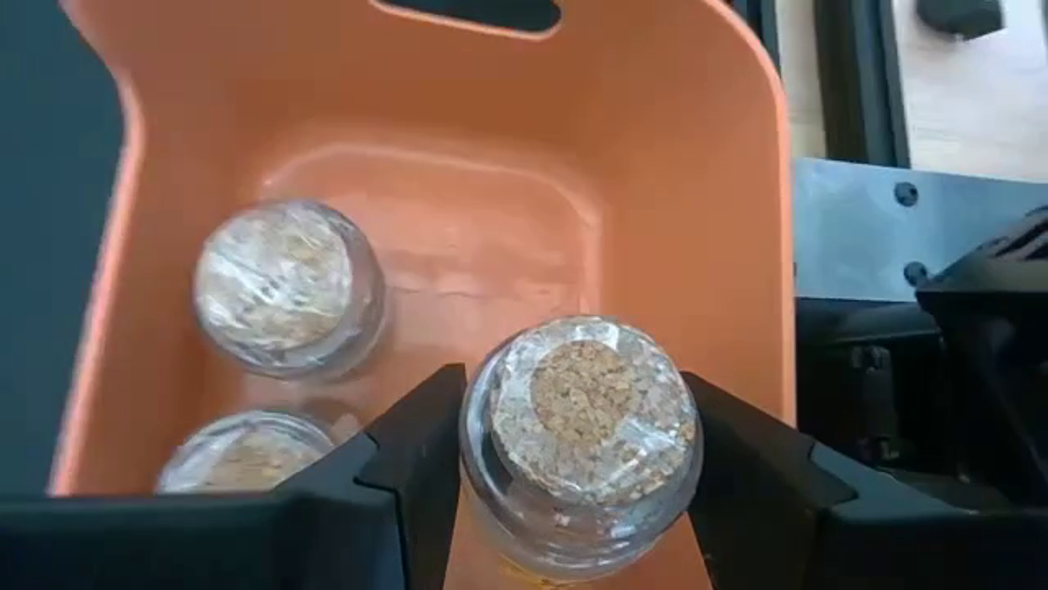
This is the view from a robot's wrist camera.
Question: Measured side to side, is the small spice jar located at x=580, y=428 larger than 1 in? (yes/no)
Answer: Yes

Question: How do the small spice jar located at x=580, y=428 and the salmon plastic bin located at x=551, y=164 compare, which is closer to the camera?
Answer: Out of the small spice jar located at x=580, y=428 and the salmon plastic bin located at x=551, y=164, closest to the camera is the small spice jar.

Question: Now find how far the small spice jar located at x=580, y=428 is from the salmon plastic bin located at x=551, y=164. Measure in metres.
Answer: The 3D distance between the salmon plastic bin located at x=551, y=164 and the small spice jar located at x=580, y=428 comes to 0.12 m.

